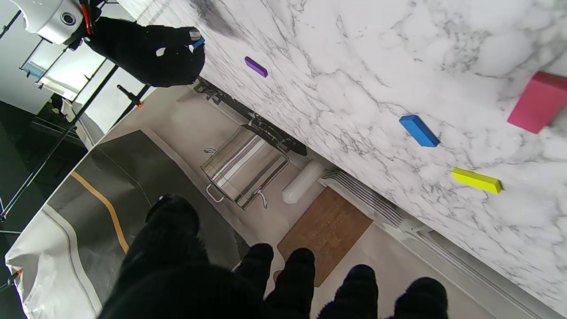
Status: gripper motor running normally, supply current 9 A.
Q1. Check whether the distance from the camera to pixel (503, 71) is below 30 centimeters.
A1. Yep

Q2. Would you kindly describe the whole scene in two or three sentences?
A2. A white tabletop with grey marble-like veining fills the upper right of the view, with purple, blue, yellow and pink-red blocks spread across it. Black fingers reach in from the bottom edge, and another black hand on a white robotic arm is at the upper left. Below the table edge there is a pale floor with a metal frame, a brown panel and a dark grey area with an orange stripe.

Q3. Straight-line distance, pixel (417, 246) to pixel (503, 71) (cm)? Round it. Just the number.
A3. 58

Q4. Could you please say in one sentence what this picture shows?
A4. A camera on a robot's wrist looks down past dark fingers at a white marble-patterned surface with a few colourful blocks on it, while another black robotic hand is visible at the upper left.

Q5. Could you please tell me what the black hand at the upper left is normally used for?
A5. A robotic hand like that is normally used for grasping and moving objects.

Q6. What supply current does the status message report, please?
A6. The status message reports a supply current of 9 A.

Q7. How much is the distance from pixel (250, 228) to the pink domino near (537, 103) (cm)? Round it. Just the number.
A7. 70

